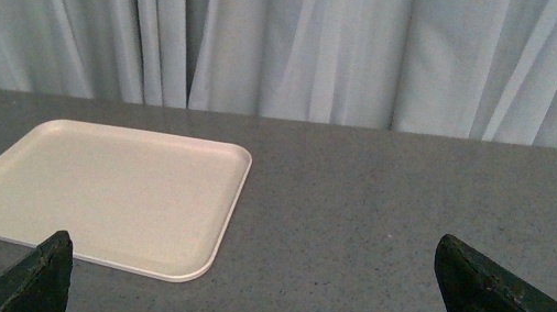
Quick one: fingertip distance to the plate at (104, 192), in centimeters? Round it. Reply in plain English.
The straight-line distance between the gripper tips and the plate at (104, 192) is 43 centimeters.

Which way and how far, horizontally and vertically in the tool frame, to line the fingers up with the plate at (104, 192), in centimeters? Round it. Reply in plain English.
The alignment correction needed for the plate at (104, 192) in the gripper frame is 14 centimeters to the left and 23 centimeters down.

